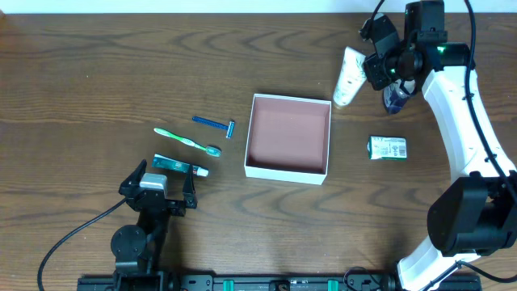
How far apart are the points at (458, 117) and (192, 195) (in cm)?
46.1
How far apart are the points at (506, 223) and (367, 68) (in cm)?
37.5
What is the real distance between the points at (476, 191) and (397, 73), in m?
0.307
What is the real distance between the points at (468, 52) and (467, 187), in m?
0.229
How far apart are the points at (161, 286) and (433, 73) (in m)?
0.556
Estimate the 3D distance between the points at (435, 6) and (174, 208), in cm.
56.6
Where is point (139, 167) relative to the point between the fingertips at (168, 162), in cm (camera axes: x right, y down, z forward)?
-5.1, 0.8, -2.7
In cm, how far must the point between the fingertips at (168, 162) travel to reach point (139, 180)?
6.8
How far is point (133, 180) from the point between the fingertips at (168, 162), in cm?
8.1
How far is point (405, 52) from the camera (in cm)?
65.6
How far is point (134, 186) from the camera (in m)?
0.716
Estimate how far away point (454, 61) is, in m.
0.540
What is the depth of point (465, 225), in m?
0.458
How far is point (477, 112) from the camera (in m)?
0.494
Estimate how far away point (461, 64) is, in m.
0.537
